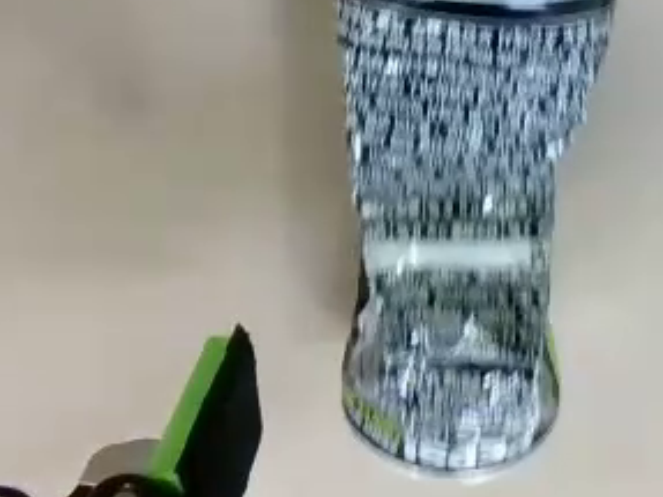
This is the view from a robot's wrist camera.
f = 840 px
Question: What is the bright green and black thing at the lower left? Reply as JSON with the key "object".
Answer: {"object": "gripper finger"}

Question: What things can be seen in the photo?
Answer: A shiny silver and black speckled object and a green and black gripper finger are seen over a plain beige surface.

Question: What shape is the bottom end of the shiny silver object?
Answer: Rounded, like a curved rim

Question: Check whether the distance from the camera to the spot @ column 458, row 195 is below 0.091 metres.
Answer: no

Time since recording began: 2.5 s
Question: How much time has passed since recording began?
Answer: 2.5 s have passed since recording began.

